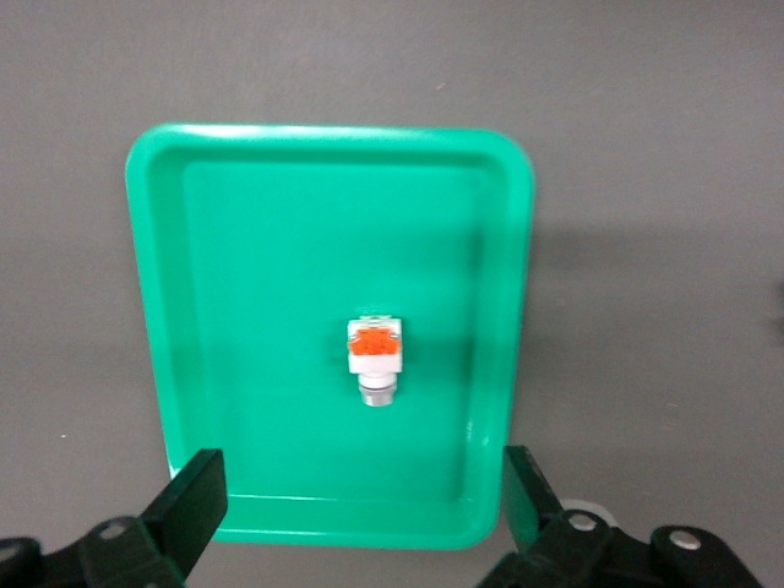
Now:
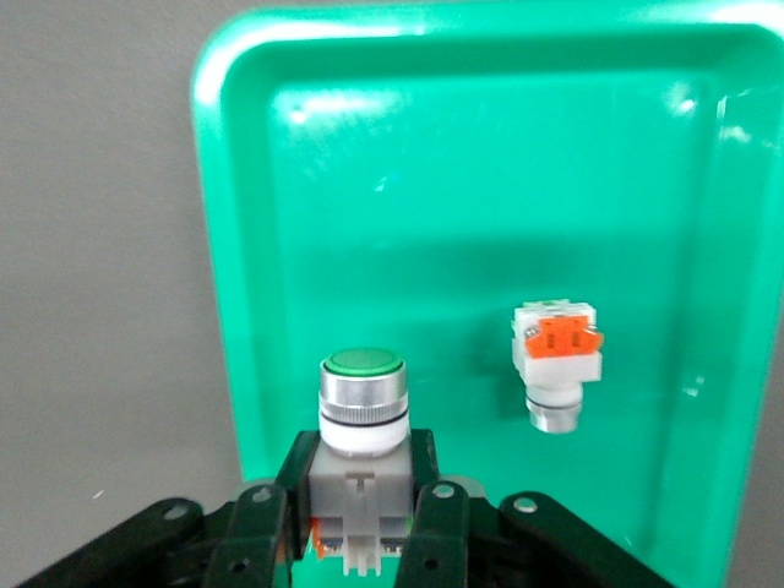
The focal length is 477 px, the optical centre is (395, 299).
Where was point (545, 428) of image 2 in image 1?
[371, 403]
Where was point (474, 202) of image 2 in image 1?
[324, 247]
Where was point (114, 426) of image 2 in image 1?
[76, 389]
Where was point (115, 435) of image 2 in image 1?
[77, 395]
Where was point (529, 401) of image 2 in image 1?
[360, 385]
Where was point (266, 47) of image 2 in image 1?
[173, 148]
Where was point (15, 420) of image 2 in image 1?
[4, 381]
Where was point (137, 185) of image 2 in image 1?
[94, 224]
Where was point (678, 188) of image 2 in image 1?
[462, 244]
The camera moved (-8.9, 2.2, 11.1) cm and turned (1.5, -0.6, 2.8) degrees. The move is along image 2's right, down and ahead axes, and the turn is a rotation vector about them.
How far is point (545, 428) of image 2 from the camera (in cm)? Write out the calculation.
Match in image 1: (371, 403)
Lens distortion: small
Corrected for the turn = (371, 403) rotated by (-1.5, 0.6, -2.8) degrees = (381, 417)
Shift in x = 381 - 545 = -164 px
Pixels from centre = 381 - 395 = -14 px
Depth = (focal length * move right - pixels from centre * move ahead) / shift = (477 * (-8.9) - (-14) * 11.1) / (-164) = (-4245.3 - (-155.4)) / (-164) = -4089.9 / (-164) = 24.9 cm
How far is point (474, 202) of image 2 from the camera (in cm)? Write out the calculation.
Match in image 1: (324, 247)
Lens distortion: small
Corrected for the turn = (324, 247) rotated by (-1.5, 0.6, -2.8) degrees = (327, 263)
Shift in x = 327 - 474 = -147 px
Pixels from centre = 327 - 395 = -68 px
Depth = (focal length * move right - pixels from centre * move ahead) / shift = (477 * (-8.9) - (-68) * 11.1) / (-147) = (-4245.3 - (-754.8)) / (-147) = -3490.5 / (-147) = 23.7 cm
